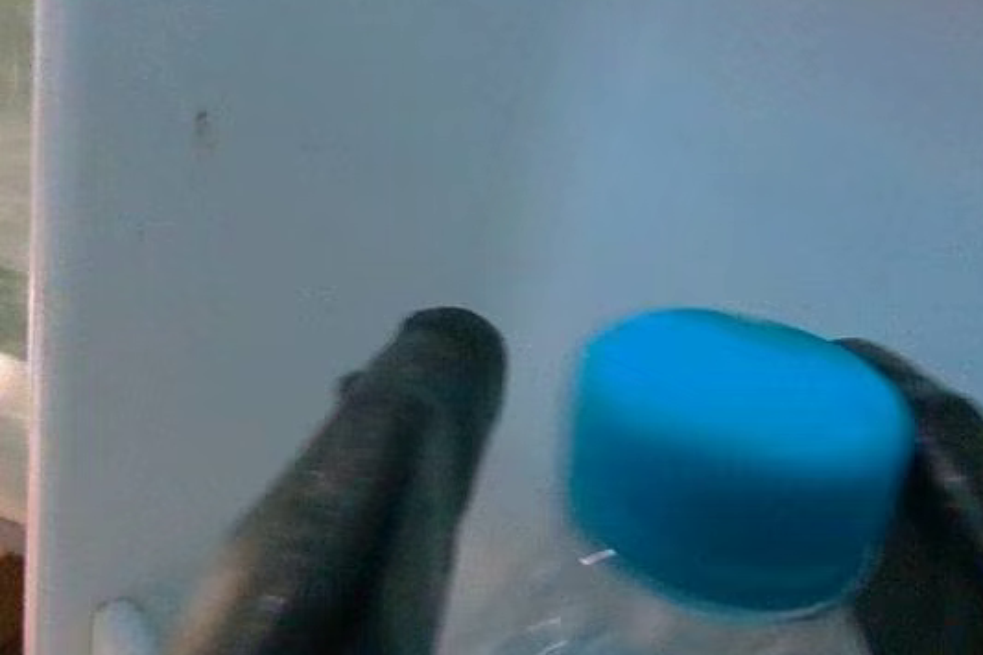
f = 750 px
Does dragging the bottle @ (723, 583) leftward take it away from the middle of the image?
No

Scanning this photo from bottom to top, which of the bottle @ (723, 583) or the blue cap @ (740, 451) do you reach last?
The blue cap

